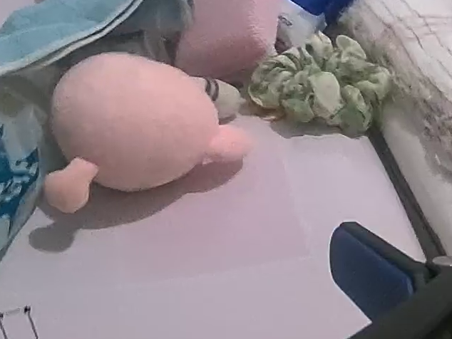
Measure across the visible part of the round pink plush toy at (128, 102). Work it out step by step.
Actual span ≈ 8.1 cm
Edges: (113, 54), (154, 186)
Apparent span = sqrt((154 - 113)^2 + (186 - 54)^2) = 138 px
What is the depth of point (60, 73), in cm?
32.7
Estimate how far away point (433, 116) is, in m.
0.288
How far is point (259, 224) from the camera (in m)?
0.287
